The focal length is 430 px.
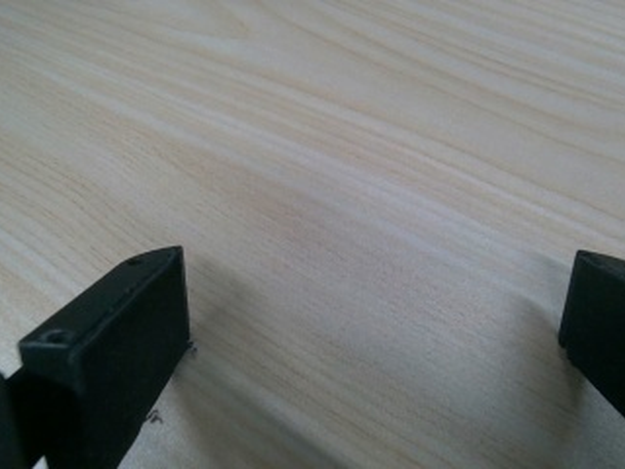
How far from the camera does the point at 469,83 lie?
0.461 ft

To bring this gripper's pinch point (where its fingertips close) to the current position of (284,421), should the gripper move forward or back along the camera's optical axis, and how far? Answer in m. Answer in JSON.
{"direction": "back", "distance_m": 0.017}

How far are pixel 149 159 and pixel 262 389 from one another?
0.247 ft

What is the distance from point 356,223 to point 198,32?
96mm

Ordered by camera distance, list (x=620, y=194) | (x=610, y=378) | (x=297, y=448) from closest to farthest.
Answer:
1. (x=610, y=378)
2. (x=297, y=448)
3. (x=620, y=194)

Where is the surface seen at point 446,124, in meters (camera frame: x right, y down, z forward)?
(0.043, -0.035, 0.133)

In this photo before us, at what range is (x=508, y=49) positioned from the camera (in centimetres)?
14.8

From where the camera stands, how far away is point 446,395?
3.79 inches

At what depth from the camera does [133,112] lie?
137 mm

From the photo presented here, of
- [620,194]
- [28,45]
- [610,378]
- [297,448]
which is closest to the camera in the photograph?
[610,378]

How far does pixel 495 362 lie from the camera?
3.92 inches

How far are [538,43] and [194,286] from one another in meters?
0.144

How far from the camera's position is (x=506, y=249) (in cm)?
11.3

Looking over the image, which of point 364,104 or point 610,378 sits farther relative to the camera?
point 364,104

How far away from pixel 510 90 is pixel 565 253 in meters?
0.059

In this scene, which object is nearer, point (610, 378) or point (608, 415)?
point (610, 378)

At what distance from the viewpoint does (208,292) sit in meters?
0.109

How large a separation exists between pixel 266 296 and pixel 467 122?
83mm

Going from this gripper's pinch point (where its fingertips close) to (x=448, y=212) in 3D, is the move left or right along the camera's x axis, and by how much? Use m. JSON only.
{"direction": "right", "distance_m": 0.024}

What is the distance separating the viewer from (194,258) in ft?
0.372

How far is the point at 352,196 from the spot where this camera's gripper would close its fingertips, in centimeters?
2.0

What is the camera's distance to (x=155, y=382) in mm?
75

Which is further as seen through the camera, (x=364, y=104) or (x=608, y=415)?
(x=364, y=104)

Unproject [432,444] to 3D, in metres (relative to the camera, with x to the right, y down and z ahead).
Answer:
(0.026, 0.046, 0.092)

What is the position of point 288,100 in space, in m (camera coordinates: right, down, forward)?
(-0.008, -0.043, 0.138)

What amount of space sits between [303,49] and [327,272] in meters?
0.084

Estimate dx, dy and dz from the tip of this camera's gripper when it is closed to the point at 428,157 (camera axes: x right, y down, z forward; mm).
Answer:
(21, -30, 15)
